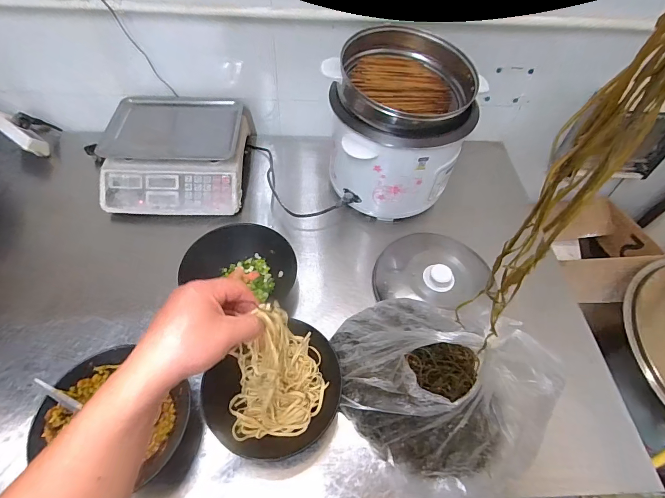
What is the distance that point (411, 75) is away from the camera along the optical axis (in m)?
0.72

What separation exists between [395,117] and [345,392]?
466mm

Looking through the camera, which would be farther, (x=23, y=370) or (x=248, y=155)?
(x=248, y=155)

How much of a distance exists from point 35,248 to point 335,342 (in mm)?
683

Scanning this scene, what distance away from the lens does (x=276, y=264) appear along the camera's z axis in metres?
0.68

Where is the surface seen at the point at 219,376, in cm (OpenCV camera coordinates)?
(-16.5, 18.6, 53.9)

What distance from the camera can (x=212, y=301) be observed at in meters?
0.34

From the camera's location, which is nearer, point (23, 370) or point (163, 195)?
point (23, 370)

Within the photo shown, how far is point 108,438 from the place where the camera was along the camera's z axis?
0.28 m

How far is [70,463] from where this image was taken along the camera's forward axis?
0.26 metres

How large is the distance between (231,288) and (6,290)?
23.64 inches

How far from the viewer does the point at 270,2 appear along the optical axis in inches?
29.71

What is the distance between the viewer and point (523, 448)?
442 millimetres

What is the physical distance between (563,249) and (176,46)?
3.951ft

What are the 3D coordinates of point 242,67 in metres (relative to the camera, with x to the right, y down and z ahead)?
(-0.203, -0.409, 0.830)

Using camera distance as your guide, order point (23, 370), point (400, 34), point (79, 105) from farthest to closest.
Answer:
point (79, 105) → point (400, 34) → point (23, 370)

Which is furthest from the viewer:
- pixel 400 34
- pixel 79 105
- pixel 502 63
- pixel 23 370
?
pixel 79 105

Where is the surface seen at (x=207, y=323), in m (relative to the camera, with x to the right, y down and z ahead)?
(-0.112, 0.067, 0.330)

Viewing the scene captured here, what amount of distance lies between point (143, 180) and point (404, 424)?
0.67 metres

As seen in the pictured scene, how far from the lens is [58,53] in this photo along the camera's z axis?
2.576 ft

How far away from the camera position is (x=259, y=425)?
523 mm

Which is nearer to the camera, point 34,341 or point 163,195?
point 34,341

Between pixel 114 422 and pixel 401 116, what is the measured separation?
1.958 ft
